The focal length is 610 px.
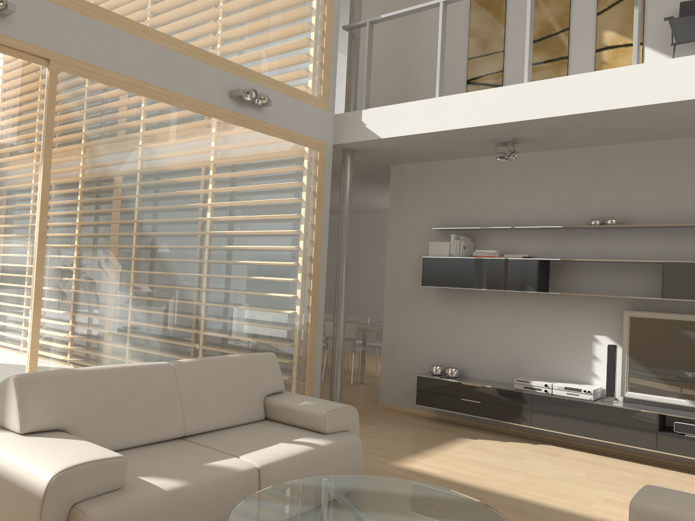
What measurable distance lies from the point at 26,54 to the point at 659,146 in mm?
4841

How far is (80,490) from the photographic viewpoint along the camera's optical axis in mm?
2459

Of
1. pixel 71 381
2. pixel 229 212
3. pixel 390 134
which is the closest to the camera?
pixel 71 381

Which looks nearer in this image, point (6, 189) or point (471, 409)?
point (6, 189)

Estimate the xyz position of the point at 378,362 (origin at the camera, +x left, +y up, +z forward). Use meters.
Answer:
(-0.54, -1.76, 10.46)

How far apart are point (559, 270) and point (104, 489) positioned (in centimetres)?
437

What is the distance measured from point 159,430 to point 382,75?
4988mm

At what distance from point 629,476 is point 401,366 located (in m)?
2.58

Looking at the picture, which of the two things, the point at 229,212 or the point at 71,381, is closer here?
the point at 71,381

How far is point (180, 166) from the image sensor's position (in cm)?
453

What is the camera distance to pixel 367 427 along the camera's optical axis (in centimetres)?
573

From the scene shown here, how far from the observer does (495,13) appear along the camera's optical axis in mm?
6158

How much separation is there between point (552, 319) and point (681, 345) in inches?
42.9

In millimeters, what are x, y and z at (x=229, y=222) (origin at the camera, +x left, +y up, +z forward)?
(960, 305, 4918)

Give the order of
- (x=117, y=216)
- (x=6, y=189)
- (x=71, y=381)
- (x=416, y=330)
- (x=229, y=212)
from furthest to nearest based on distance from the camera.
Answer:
(x=416, y=330) → (x=229, y=212) → (x=117, y=216) → (x=6, y=189) → (x=71, y=381)

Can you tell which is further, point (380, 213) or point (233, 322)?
point (380, 213)

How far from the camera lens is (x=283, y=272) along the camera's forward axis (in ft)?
17.8

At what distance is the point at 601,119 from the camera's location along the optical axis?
463 cm

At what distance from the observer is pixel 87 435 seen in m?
3.01

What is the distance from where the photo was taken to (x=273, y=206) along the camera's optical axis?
5.31 m

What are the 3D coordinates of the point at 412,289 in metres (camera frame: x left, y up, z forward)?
(-0.70, -0.31, 6.58)

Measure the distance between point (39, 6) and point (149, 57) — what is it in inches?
30.5

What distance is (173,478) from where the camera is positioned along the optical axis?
278 centimetres
